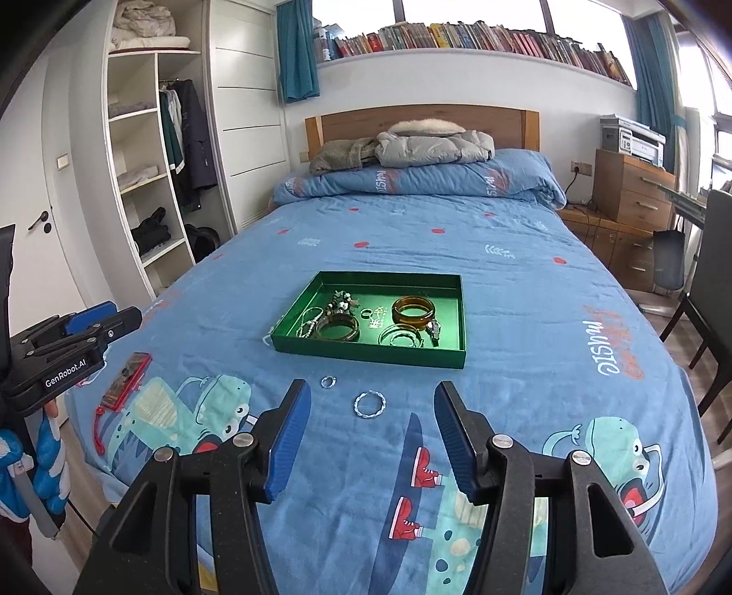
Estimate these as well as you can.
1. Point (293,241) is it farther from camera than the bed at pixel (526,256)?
Yes.
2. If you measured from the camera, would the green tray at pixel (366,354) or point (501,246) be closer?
The green tray at pixel (366,354).
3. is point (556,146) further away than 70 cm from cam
Yes.
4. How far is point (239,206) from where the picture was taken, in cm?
150.0 cm.
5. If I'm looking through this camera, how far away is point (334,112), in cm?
159.4 cm.
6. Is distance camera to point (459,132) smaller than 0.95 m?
No.
